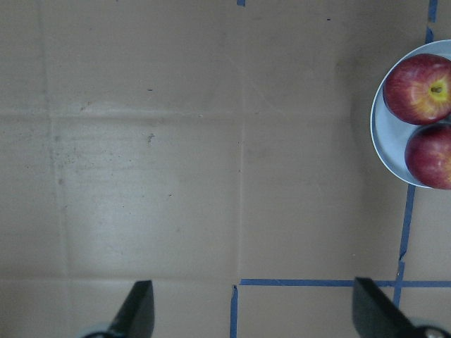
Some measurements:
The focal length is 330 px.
Let me know the depth of the apple located at (x=417, y=86). In centimeters, please. -> 34.9 cm.
wrist cam: the plate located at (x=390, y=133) above or below the jaws' center line, how far
In centimeters, please. -> 8.0 cm up.
If you want to line up with the apple located at (x=417, y=86), is it a left or a right move? -> Right.
how far in front of the tool tip is the plate, along the approach
In centimeters, please. -> 26.7 cm.
Is the target, the plate, left or right of where the fingers are? -> Right.
image from the wrist: is it up or down to get on the apple located at (x=417, y=86) -> Up.
